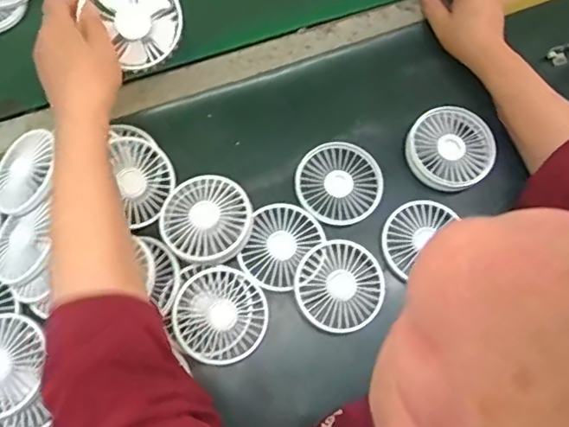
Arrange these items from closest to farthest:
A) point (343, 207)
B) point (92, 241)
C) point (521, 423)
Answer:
point (521, 423) → point (92, 241) → point (343, 207)

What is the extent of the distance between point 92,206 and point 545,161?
0.439 meters

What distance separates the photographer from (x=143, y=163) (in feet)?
1.694

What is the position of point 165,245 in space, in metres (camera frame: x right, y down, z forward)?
(-0.115, 0.031, 0.503)

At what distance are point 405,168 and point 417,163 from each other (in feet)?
0.090

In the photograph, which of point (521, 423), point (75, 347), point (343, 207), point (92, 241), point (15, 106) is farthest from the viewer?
point (15, 106)

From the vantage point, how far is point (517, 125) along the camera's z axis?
0.556m

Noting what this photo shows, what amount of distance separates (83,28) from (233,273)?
10.04 inches

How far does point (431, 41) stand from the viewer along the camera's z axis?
0.597m

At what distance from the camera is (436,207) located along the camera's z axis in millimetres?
538

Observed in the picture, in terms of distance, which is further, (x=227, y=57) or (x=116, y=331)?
(x=227, y=57)

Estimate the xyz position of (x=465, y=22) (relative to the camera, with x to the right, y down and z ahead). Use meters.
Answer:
(0.199, -0.209, 0.571)

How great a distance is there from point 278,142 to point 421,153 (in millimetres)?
151

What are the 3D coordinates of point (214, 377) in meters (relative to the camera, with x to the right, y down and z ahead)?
(-0.066, 0.153, 0.487)

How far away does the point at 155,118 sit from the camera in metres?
0.547

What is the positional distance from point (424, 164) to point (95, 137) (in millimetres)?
328

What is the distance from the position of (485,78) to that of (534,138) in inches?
3.44

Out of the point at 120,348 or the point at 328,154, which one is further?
the point at 328,154

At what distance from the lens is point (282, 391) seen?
1.629 feet

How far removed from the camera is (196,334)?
0.483 metres

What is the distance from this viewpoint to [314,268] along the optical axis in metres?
0.503

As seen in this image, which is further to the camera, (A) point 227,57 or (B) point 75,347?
(A) point 227,57

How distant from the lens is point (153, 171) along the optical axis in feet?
1.713
